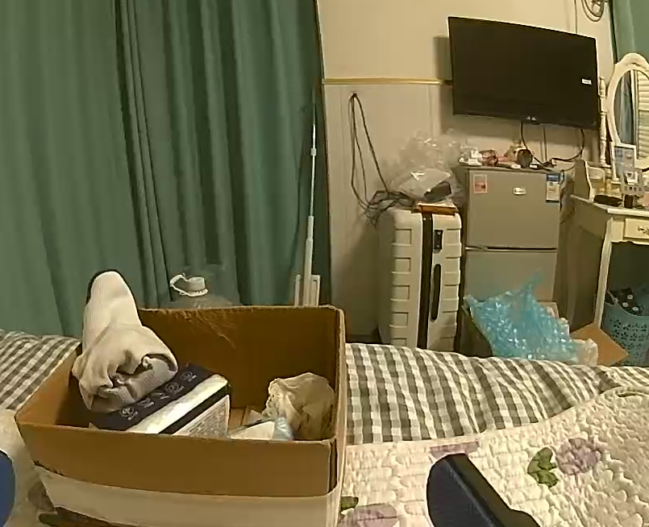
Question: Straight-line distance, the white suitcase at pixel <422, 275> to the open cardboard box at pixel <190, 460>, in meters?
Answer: 1.614

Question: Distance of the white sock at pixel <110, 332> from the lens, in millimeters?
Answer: 344

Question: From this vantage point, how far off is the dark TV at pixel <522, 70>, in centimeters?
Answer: 194.4

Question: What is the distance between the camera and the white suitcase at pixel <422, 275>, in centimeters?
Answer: 182.4

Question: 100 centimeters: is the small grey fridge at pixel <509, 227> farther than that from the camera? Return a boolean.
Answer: True

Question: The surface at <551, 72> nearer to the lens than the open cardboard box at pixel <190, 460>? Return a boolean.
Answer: False

